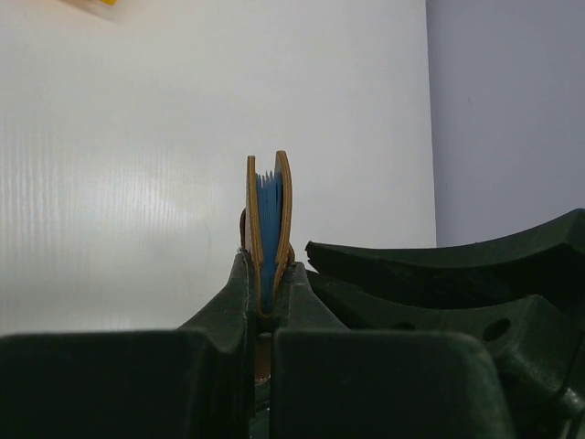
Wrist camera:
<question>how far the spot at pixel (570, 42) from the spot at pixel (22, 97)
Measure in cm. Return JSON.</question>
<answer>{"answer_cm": 81.0}</answer>
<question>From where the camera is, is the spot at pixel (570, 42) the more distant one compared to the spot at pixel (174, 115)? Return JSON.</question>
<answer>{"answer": true}</answer>
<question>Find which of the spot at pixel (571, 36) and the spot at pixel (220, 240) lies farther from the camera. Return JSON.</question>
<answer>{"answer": "spot at pixel (571, 36)"}</answer>
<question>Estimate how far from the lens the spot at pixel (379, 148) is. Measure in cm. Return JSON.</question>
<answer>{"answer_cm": 63.1}</answer>
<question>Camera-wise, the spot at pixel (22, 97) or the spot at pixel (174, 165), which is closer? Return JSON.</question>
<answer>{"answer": "spot at pixel (22, 97)"}</answer>
